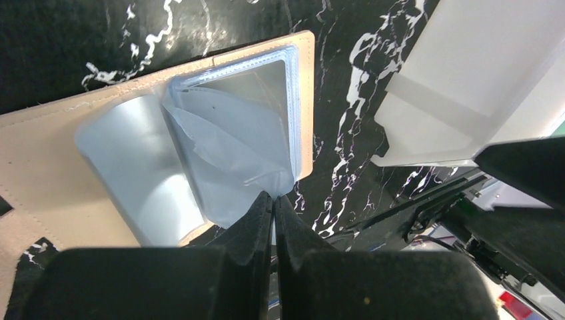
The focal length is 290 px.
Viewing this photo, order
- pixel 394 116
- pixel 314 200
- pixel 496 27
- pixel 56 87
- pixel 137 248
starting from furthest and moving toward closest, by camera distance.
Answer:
pixel 314 200, pixel 394 116, pixel 496 27, pixel 56 87, pixel 137 248

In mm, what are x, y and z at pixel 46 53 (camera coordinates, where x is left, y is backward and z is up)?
(83, -102, 40)

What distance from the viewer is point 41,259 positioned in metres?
0.151

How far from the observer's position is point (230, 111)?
148 millimetres

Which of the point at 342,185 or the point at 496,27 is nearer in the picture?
the point at 496,27

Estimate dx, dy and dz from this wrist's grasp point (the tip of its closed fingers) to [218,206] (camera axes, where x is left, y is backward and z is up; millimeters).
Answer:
(33, -21, -8)

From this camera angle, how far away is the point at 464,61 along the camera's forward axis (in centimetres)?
17.5

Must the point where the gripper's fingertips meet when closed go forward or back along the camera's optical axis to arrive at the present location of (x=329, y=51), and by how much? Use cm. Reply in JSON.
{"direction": "forward", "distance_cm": 1.9}

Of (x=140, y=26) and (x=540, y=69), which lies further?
(x=540, y=69)

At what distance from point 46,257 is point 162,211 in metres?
0.063

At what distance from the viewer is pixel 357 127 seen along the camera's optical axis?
229mm

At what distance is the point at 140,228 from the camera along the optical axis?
16.5cm

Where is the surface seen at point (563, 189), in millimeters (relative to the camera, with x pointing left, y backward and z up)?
(-139, -138, -13)

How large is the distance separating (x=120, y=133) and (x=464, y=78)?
0.195 meters

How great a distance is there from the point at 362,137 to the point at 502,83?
0.101m

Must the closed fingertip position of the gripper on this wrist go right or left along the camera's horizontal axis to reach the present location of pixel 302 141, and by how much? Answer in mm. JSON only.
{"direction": "right", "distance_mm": 20}

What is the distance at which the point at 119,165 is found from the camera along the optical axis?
14.0cm

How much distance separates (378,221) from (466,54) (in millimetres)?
250

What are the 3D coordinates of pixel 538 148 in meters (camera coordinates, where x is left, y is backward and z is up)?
(-0.126, -0.137, 0.007)

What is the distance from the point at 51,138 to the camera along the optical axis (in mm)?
119

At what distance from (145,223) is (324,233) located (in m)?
0.200

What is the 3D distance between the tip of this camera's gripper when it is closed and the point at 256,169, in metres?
0.020

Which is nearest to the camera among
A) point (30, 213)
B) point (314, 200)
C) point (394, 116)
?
point (30, 213)

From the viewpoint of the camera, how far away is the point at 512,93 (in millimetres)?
153

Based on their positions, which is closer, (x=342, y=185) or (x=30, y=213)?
(x=30, y=213)

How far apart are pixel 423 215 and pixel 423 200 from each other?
0.043 m

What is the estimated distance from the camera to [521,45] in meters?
0.151
